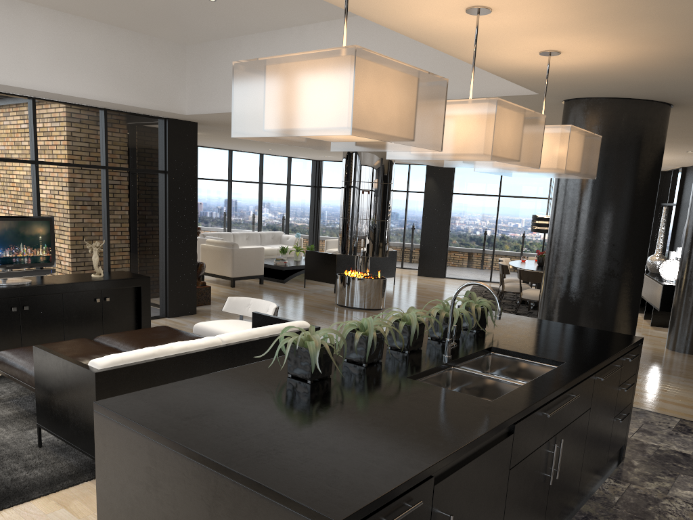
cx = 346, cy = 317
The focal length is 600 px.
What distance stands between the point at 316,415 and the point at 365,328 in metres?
0.83

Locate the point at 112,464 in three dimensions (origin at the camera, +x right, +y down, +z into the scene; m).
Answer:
(-0.85, 0.53, 2.17)

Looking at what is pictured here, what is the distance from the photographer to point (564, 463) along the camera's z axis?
2.95 meters

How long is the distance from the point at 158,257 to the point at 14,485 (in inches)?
200

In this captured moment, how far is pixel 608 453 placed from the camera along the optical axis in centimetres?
365

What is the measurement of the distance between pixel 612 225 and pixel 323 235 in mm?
12141

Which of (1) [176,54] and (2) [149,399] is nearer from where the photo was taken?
(2) [149,399]

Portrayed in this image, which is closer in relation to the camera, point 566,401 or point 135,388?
point 566,401

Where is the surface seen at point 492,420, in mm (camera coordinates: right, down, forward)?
(549, 387, 2248)

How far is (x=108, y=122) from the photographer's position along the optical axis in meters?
7.45

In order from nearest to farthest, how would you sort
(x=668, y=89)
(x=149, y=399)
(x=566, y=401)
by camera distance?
(x=149, y=399) < (x=566, y=401) < (x=668, y=89)

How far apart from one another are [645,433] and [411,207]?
11856 millimetres

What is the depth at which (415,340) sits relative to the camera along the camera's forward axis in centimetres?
319

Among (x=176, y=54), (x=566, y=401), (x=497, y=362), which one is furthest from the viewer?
(x=176, y=54)

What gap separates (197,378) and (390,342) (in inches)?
43.8

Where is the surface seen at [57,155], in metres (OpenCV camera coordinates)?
(-3.40, -1.91, 7.04)

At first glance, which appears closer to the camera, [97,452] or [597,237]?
[97,452]

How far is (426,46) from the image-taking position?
533 centimetres

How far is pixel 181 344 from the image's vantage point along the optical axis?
13.5ft

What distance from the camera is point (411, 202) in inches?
619

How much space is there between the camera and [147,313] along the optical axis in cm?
744

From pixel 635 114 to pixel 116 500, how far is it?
4.65m

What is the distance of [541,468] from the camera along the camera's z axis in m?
2.68
